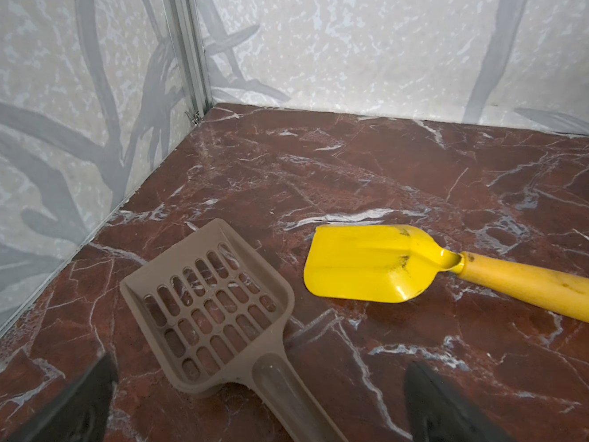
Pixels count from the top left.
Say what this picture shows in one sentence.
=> The picture shows a brown slotted scoop and a yellow scoop lying on a reddish-brown marbled surface in front of pale patterned walls.
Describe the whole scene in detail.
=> A brown slotted scoop and a yellow scoop lie on a dark red-brown, marble-patterned surface with pale veins. Behind and to the left are light walls with a grey branch-like pattern, meeting at a corner with a metallic strip. Two dark, blurry gripper fingers show at the bottom edge.
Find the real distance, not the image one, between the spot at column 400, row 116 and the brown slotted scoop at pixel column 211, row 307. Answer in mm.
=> approx. 360 millimetres
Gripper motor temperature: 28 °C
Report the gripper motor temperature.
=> The gripper motor temperature is 28 °C.
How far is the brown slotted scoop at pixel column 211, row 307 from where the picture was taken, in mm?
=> approx. 212 millimetres
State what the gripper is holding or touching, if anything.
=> The gripper isn't holding or touching anything.
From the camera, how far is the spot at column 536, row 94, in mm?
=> approx. 386 millimetres
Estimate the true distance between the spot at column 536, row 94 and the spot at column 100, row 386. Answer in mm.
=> approx. 491 millimetres
